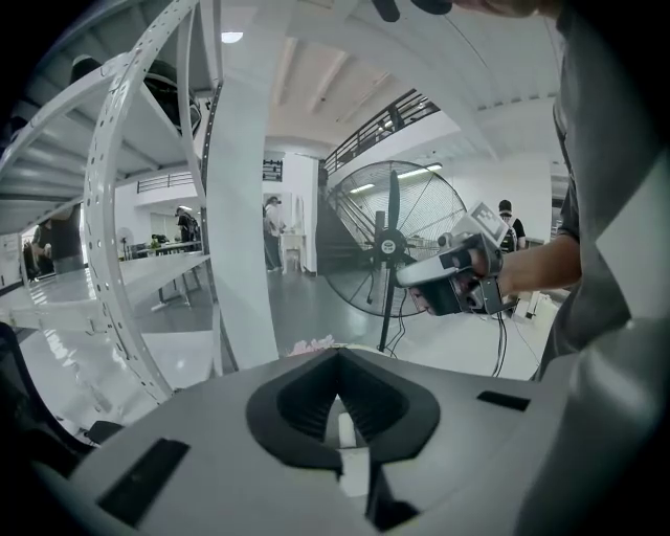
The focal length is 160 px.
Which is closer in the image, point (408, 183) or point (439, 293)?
point (439, 293)

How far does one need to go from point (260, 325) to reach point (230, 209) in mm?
506

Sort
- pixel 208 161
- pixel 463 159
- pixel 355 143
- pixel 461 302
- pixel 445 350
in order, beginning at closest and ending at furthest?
pixel 461 302, pixel 208 161, pixel 445 350, pixel 463 159, pixel 355 143

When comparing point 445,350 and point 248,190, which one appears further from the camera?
point 445,350

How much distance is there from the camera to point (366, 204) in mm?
714

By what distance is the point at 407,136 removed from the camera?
212.2 cm

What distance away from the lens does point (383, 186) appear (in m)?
0.660

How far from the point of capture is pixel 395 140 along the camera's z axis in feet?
7.754

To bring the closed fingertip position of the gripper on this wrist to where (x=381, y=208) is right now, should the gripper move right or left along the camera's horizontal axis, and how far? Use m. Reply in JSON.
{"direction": "right", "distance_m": 0.215}

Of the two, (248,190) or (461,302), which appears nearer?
(461,302)

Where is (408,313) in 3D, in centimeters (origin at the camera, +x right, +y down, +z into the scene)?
(39.9, 23.9, 77.8)

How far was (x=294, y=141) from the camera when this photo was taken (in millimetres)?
3631

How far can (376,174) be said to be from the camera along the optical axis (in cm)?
65.3

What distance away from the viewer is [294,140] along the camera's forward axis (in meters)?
3.611

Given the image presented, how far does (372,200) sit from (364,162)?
127.48 inches

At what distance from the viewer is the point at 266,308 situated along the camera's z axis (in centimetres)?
66.2

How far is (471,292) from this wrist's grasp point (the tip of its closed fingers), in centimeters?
20.0

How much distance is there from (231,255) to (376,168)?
0.727 metres

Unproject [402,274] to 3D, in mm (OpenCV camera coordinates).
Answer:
(90, 8, 197)

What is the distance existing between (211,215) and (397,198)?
2.503 feet

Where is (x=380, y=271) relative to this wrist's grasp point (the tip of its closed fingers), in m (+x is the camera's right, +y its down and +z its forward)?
(0.232, -0.038, 0.679)

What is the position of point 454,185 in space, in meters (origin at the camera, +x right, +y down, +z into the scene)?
(2.327, -1.595, 2.396)

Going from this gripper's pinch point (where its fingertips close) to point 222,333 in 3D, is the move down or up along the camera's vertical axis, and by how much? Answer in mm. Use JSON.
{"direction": "down", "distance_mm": 278}

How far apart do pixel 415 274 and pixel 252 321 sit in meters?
0.691

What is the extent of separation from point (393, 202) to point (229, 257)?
72.8 centimetres

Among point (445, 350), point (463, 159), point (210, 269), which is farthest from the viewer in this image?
point (463, 159)

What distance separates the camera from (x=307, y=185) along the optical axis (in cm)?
268.6
